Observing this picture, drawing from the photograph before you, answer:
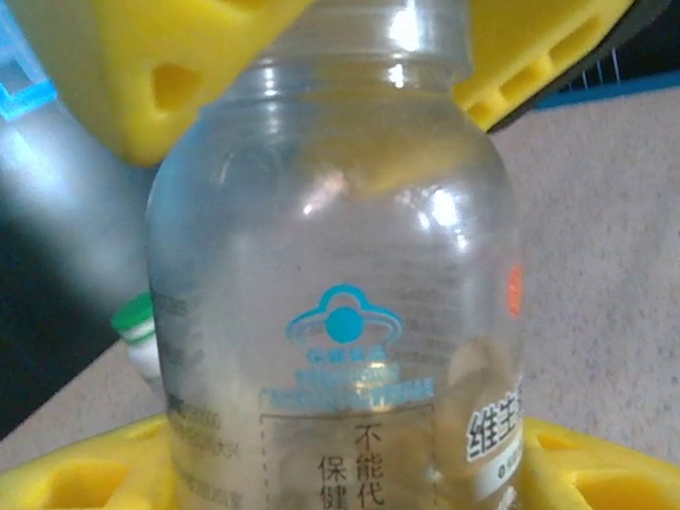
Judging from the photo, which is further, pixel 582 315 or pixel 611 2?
pixel 582 315

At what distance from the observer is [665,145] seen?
429mm

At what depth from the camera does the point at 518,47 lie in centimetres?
8.5

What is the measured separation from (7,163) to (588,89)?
2.108ft

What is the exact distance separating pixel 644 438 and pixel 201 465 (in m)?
0.24

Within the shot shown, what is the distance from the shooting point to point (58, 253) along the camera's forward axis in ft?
1.76

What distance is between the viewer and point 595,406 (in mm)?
259

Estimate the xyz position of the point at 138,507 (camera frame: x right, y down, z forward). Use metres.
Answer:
(-0.024, 0.030, 0.061)

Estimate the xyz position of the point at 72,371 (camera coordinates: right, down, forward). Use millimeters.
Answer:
(-280, 122, 547)

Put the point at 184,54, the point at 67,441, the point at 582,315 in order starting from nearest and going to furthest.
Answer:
1. the point at 184,54
2. the point at 582,315
3. the point at 67,441

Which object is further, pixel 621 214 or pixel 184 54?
pixel 621 214

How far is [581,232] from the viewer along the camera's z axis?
1.255 ft

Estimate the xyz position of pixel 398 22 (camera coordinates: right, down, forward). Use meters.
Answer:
(0.006, -0.025, 0.055)

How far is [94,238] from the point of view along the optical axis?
1.840 ft

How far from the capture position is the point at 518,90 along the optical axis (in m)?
0.09

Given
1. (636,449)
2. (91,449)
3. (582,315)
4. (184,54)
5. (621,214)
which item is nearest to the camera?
(184,54)

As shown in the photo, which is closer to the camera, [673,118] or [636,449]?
[636,449]

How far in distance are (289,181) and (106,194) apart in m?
0.58

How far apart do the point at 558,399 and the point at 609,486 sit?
0.22 m

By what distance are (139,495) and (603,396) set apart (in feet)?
0.84

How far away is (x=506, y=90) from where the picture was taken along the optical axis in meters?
0.09

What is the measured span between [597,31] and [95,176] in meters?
0.57

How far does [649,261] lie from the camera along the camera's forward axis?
325 millimetres
